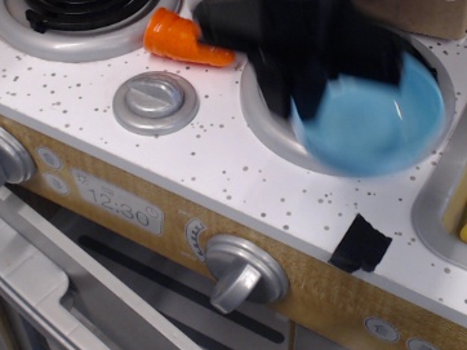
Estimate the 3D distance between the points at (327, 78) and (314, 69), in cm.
0.9
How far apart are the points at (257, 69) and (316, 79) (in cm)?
2.9
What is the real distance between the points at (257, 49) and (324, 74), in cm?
3.4
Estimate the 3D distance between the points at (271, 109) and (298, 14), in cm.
7.5
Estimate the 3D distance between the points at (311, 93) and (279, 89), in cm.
1.6
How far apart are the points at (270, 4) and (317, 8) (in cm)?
2.1
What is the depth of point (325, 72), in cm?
35.7
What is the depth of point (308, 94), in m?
0.372
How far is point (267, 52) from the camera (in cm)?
36.5
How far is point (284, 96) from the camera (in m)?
0.389
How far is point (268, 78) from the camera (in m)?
0.370
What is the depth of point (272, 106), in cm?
39.1
